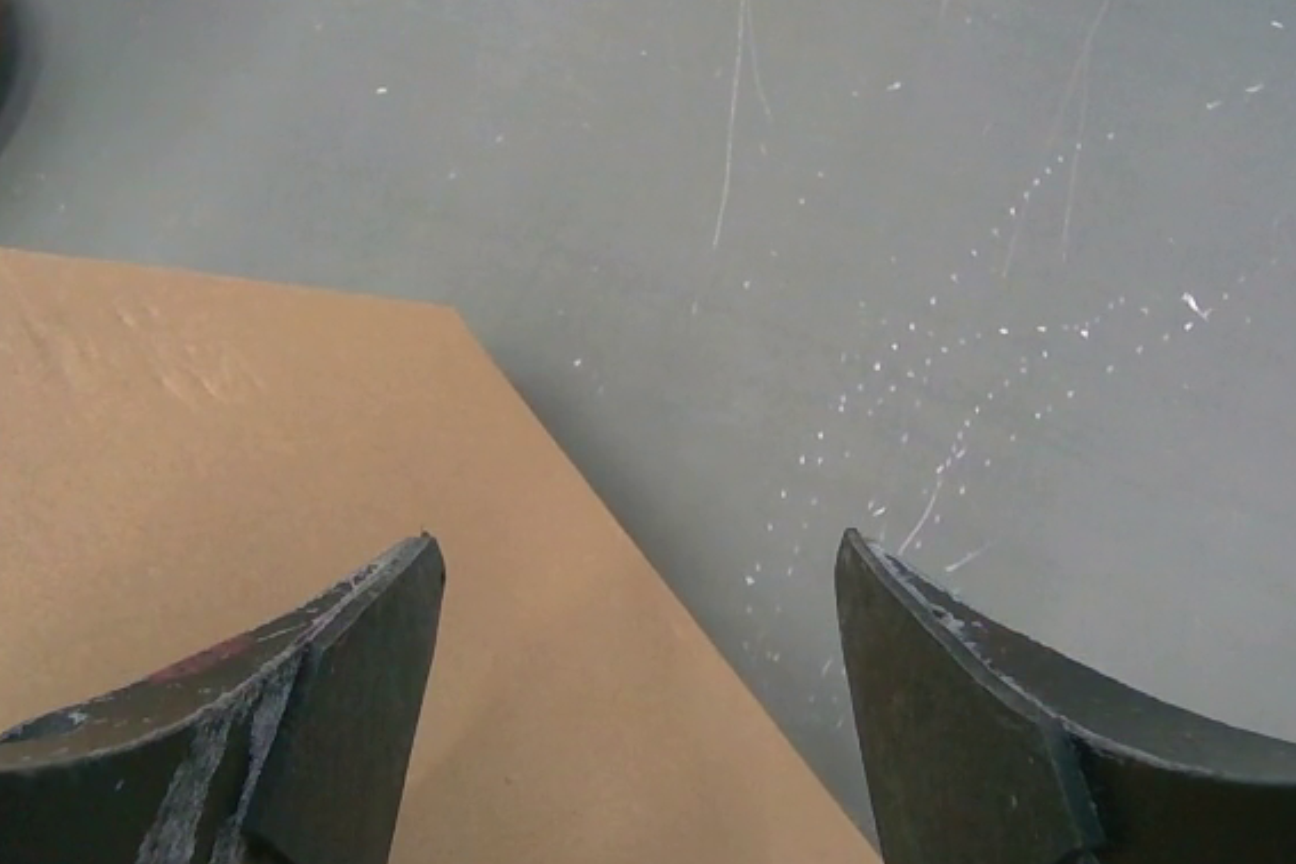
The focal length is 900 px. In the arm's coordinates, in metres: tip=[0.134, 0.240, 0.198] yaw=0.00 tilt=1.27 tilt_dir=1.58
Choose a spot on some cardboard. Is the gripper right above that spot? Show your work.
Cardboard: at (170, 451)
Spot straight below the gripper: (660, 660)
Gap right in the picture ≈ -0.103 m
Gap up in the picture ≈ 0.032 m
Picture right, in the arm's axes = (cos(yaw), sin(yaw)) = (cos(0.00), sin(0.00)) = (1.000, 0.000)
Picture up, in the arm's axes = (-sin(yaw), cos(yaw)) = (0.000, 1.000)
Move = gap right * picture right + gap up * picture up = -0.103 * (1.000, 0.000) + 0.032 * (0.000, 1.000) = (-0.103, 0.032) m
New position = tip + move = (0.134, 0.240) + (-0.103, 0.032) = (0.031, 0.272) m
Length of the move = sqrt((-0.103)^2 + 0.032^2) = 0.108 m
Lined up (within 0.02 m)? 0.108 >= 0.02, so no
